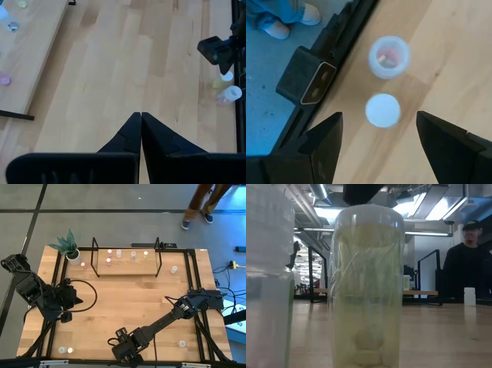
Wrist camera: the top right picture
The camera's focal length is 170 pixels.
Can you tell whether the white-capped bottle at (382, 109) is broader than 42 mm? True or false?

False.

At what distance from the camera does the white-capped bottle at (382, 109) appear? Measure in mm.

130 mm.

